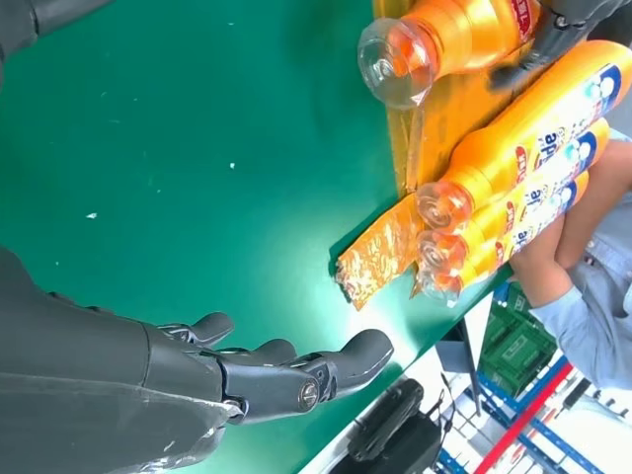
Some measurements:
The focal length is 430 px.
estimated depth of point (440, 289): 0.565 m.
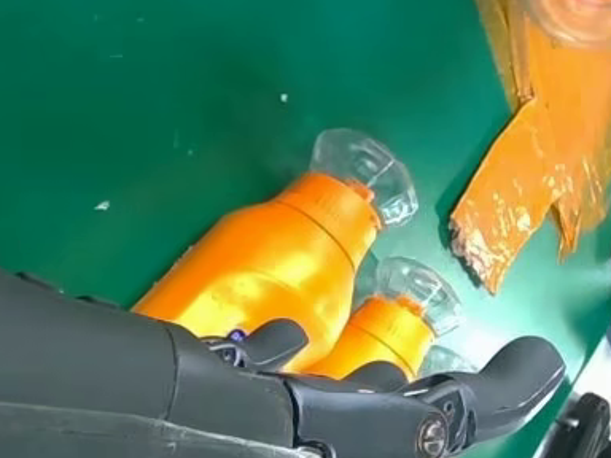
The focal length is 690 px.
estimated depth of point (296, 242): 0.301 m.
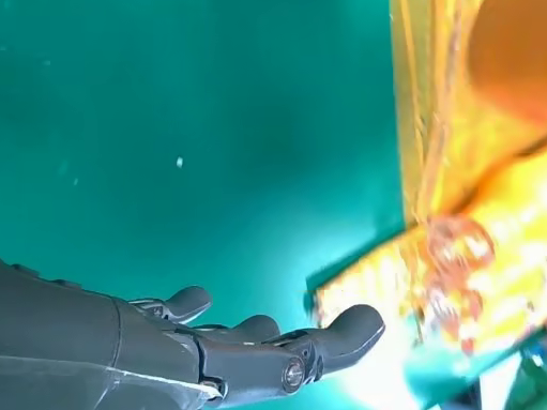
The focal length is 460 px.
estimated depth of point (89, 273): 0.273 m.
